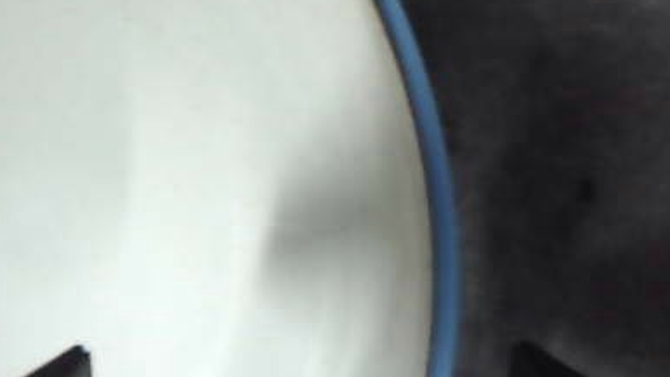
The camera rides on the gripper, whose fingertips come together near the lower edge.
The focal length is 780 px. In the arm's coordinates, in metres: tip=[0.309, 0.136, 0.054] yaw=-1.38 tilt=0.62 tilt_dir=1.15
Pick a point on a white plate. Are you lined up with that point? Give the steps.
White plate: at (59, 115)
Going straight down, the gripper lands at: (353, 347)
Gap right in the picture ≈ -0.069 m
Gap up in the picture ≈ 0.042 m
Picture right, in the arm's axes = (cos(yaw), sin(yaw)) = (cos(-1.38), sin(-1.38)) = (0.190, -0.982)
Picture up, in the arm's axes = (-sin(yaw), cos(yaw)) = (0.982, 0.190)
Move = gap right × picture right + gap up × picture up = -0.069 × (0.190, -0.982) + 0.042 × (0.982, 0.190) = (0.028, 0.076) m
Target = tip + move = (0.309, 0.136) + (0.028, 0.076) = (0.337, 0.212) m
Distance to move = √(0.028² + 0.076²) = 0.081 m
Lined up (within 0.02 m)? 0.081 ≥ 0.02, so no
